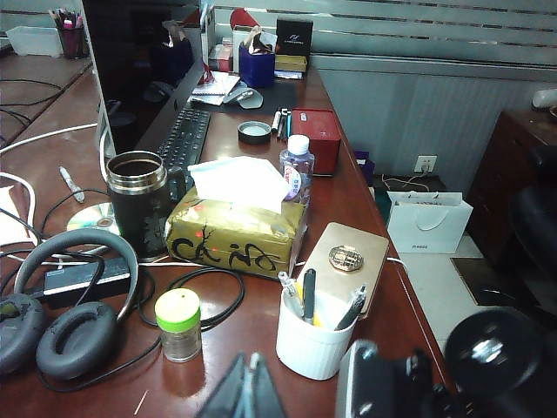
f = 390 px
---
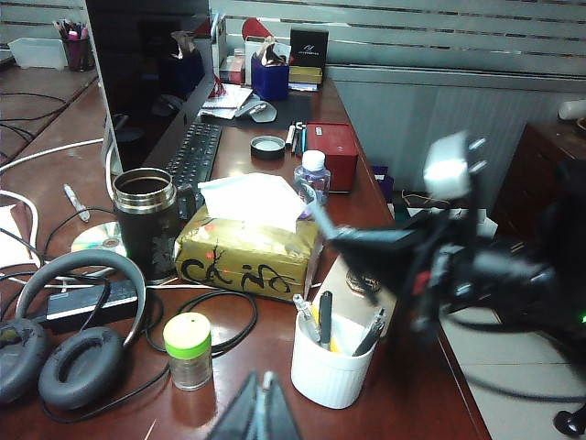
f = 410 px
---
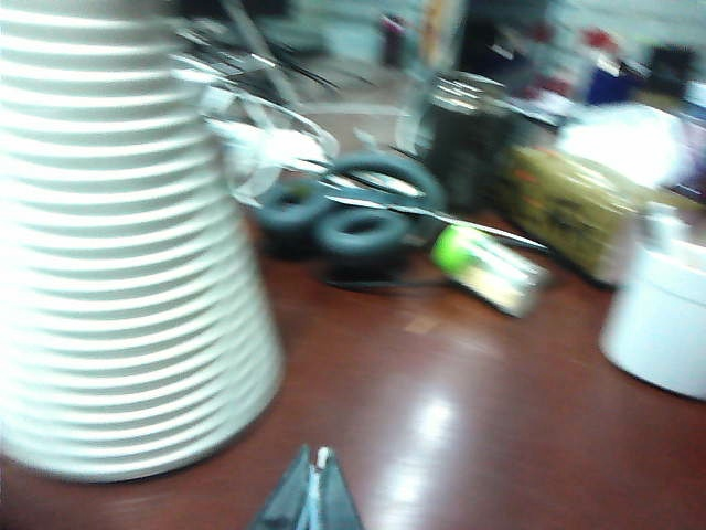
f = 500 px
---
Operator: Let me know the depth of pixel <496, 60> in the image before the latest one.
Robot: 1.582 m
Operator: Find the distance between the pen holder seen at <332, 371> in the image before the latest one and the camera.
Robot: 0.442 m
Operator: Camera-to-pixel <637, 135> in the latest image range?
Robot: 0.529 m
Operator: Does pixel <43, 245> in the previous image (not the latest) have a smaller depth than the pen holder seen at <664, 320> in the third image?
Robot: no
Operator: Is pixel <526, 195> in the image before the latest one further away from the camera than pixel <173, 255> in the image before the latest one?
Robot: yes
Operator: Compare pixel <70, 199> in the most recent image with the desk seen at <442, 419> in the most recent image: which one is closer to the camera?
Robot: pixel <70, 199> in the most recent image
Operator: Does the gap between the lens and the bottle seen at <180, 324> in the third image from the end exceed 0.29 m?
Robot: yes
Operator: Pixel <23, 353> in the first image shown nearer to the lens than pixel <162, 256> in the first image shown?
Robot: yes
